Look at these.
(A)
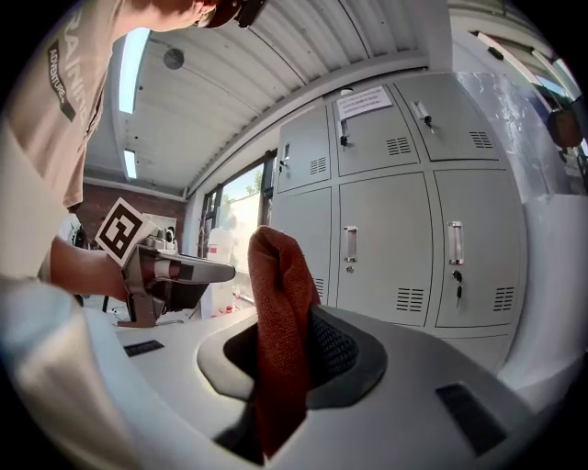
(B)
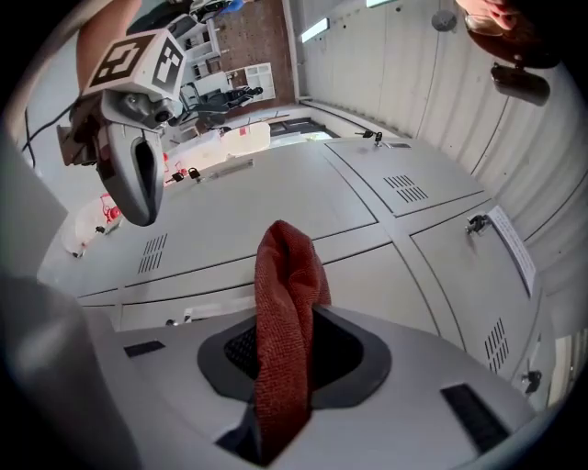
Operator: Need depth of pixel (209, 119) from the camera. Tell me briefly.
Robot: About 189.3 cm from the camera.
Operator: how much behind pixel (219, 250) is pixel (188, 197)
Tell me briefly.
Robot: My estimate is 7.8 cm.
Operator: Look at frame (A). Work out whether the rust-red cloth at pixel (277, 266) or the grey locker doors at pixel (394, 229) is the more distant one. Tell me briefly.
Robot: It would be the grey locker doors.
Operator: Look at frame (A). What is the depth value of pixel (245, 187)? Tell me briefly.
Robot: That's 234.4 cm.
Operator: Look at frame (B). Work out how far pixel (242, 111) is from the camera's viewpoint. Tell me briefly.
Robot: 303.8 cm.
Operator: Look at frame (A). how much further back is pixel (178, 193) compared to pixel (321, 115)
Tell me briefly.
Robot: That's about 299.7 cm.
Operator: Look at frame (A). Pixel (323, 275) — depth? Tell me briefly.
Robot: I'd say 44.6 cm.
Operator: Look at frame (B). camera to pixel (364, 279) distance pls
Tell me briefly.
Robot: Maybe 12.9 cm.
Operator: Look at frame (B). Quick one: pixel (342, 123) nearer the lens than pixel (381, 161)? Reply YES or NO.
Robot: NO
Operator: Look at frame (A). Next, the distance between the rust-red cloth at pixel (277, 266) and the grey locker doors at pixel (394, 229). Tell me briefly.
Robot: approx 37.2 cm
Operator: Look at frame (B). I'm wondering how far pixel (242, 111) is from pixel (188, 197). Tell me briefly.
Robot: Roughly 461.4 cm in a straight line.
